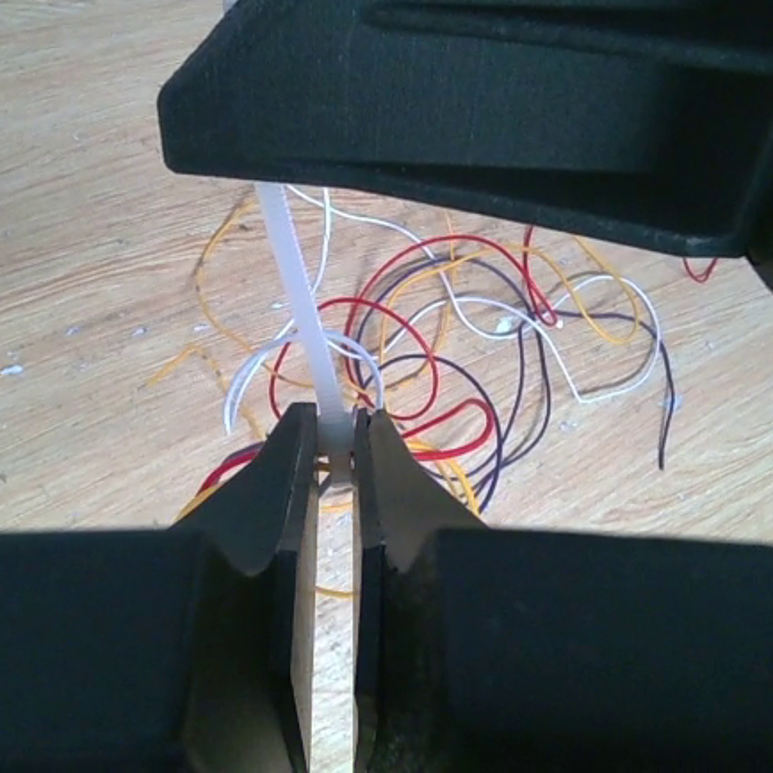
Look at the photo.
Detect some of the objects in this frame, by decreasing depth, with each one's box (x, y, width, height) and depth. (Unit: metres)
red wire: [522, 226, 35, 100], 0.370 m
white wire: [223, 330, 162, 103], 0.313 m

